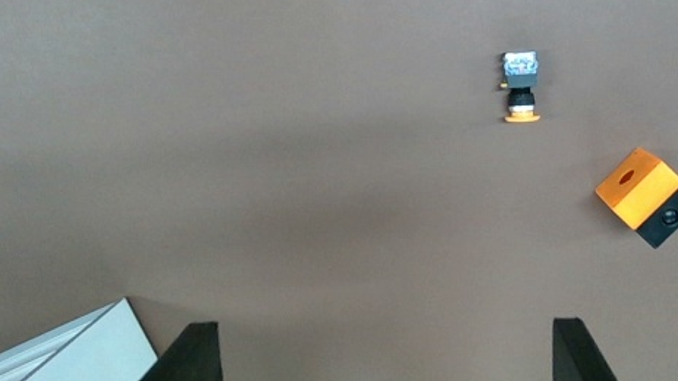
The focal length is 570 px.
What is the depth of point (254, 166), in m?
0.672
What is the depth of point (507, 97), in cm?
64.4
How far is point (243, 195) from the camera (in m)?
0.679
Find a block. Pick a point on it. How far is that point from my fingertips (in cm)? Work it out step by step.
Where the fingertips would meet: pixel (386, 330), depth ≈ 16.4 cm
Block: pixel (643, 191), depth ≈ 58.1 cm
Forward = object depth - fingertip depth = 58.1 - 16.4 = 41.7 cm
Right of the fingertips ≈ 23.7 cm
Down from the fingertips ≈ 0.9 cm
Distance = sqrt(forward^2 + right^2 + down^2) = sqrt(41.7^2 + 23.7^2 + 0.9^2) = 48.0 cm
